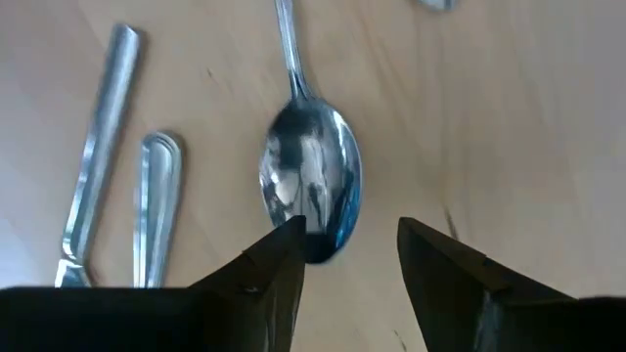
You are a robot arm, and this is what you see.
Relative to the camera, the spoon at (312, 181) sits at a depth of 12 centimeters.
The segment joining the spoon at (312, 181) and the surface at (538, 94) has a length of 8 centimeters.
The surface at (300, 32) and the surface at (10, 258) are 19 centimeters apart.
Straight-line distance, the surface at (150, 169) to the surface at (285, 247): 9 centimeters.
The depth of the surface at (547, 229) is 12 centimeters.
In the comparison between the surface at (150, 169) and the surface at (465, 42), the closer to the camera is the surface at (465, 42).
Behind the surface at (285, 247), at a greater camera distance, sits the surface at (10, 258), by 8 centimeters.
